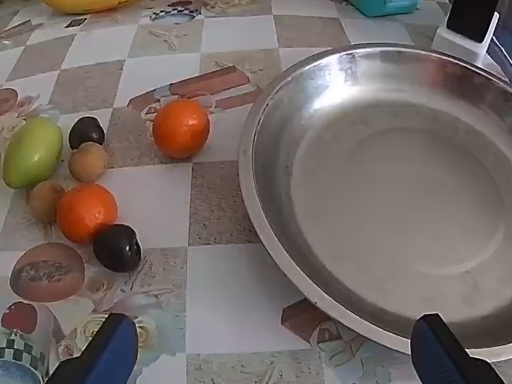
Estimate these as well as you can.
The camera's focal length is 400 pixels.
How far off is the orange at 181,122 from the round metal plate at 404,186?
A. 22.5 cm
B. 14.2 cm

B

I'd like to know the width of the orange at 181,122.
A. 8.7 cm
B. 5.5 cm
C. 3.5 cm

C

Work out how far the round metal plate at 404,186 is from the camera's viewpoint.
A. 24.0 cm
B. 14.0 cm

A

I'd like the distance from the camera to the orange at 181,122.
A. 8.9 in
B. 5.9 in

A

